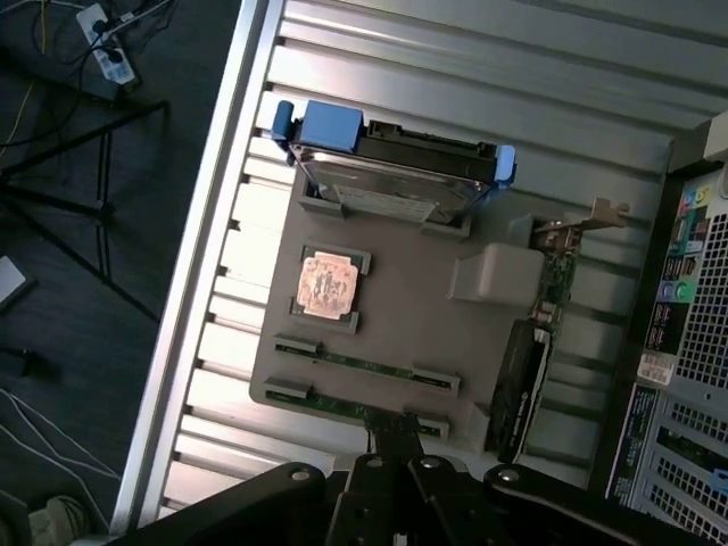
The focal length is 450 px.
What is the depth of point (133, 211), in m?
1.21
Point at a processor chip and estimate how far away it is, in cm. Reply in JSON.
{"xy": [327, 283], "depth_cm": 34.6}
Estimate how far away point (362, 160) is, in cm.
21.5
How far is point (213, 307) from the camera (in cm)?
37.2
